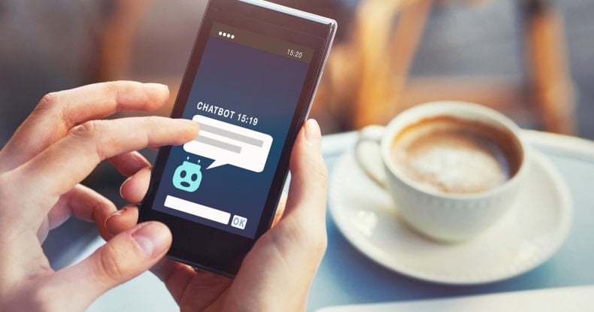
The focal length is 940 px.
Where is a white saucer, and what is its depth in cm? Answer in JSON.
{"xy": [462, 258], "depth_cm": 59.4}
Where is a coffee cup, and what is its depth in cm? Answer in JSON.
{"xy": [447, 167], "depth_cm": 61.1}
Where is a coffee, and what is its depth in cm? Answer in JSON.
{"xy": [456, 154], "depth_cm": 62.4}
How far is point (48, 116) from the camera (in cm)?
52.4
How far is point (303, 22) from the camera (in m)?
0.55
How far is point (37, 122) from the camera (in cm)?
51.9
